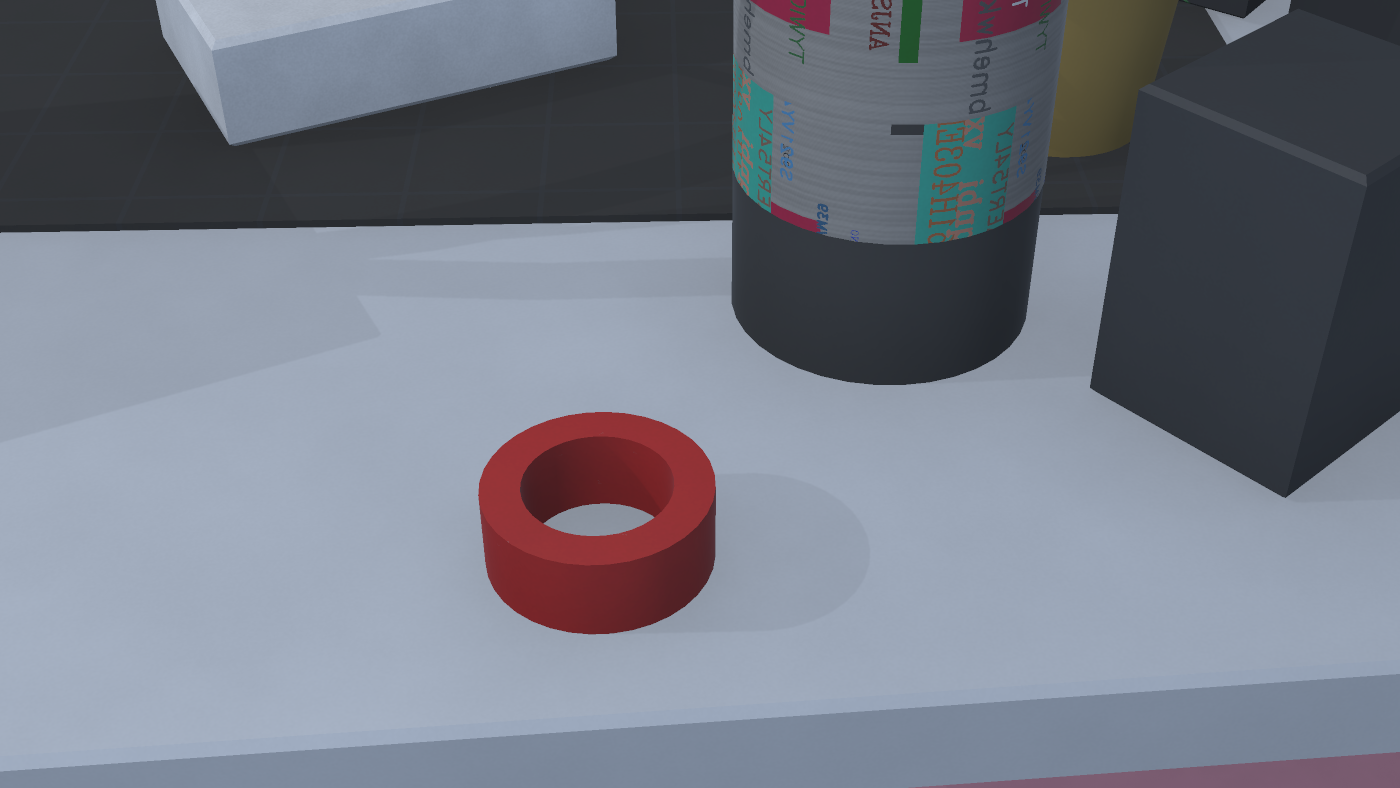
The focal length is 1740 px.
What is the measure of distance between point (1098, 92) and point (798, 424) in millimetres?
151

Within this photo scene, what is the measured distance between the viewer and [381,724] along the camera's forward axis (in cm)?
33.5

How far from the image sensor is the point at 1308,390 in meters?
0.37

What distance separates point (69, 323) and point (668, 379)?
0.15 m

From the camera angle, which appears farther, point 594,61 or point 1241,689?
point 594,61

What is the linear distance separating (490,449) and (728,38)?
0.22 metres

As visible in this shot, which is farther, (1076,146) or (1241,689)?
(1076,146)

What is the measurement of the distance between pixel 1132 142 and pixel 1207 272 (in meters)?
0.03

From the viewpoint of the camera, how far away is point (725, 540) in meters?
0.38

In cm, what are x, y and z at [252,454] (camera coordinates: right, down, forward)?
(-10.3, 1.4, 40.0)

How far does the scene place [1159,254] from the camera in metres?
0.38

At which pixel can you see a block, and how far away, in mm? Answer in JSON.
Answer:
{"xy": [1262, 251], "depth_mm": 362}

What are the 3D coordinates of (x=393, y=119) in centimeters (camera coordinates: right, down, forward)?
(-9.2, -8.2, 52.3)

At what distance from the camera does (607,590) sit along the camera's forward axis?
1.137 ft

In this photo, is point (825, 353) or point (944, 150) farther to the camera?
point (825, 353)

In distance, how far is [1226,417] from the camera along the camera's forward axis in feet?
1.27

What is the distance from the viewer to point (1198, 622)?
356 mm

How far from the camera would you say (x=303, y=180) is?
49.5 cm
